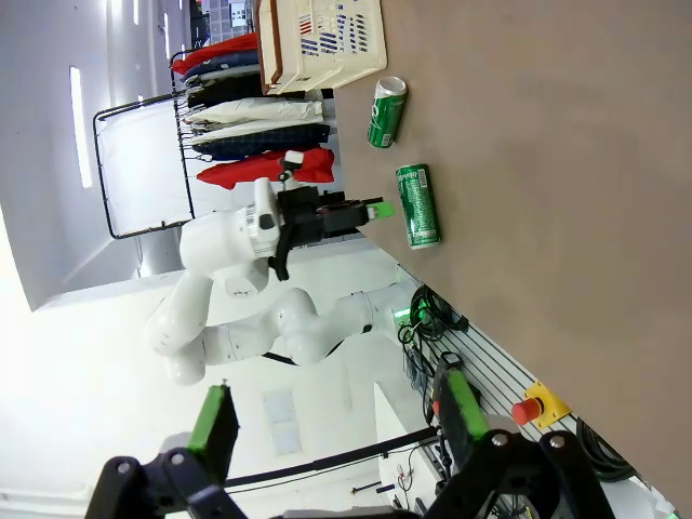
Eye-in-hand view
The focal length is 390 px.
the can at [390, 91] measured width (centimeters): 5
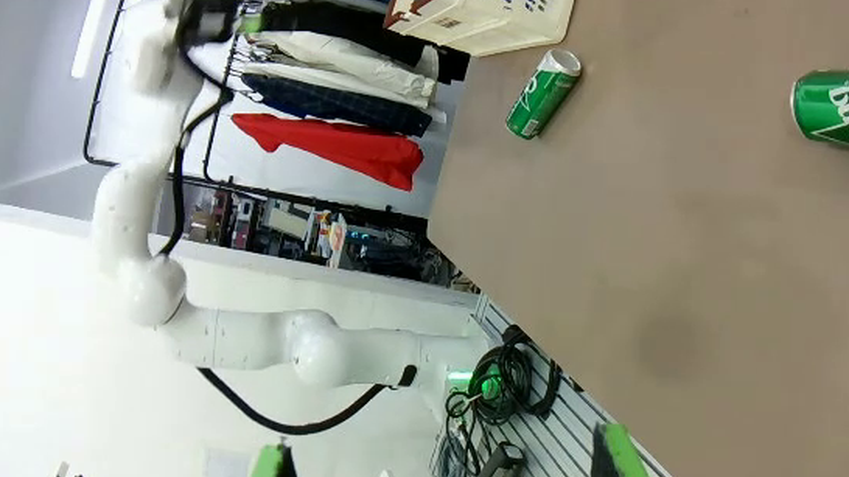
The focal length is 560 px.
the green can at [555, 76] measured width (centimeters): 5
